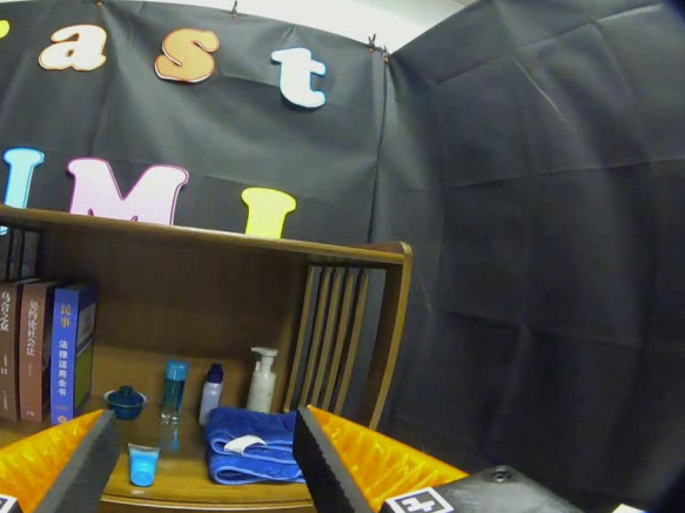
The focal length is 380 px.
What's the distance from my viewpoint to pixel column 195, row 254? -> Approx. 68.8 cm.
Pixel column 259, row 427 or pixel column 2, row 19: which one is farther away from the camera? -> Pixel column 2, row 19.
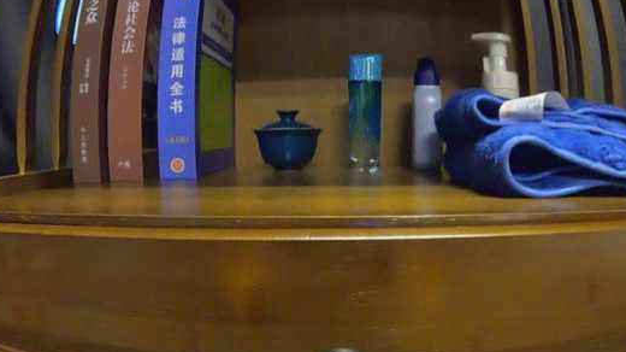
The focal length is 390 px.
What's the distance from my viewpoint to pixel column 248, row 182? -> Approx. 30.3 cm.
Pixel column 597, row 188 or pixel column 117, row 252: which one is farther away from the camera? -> Pixel column 597, row 188.
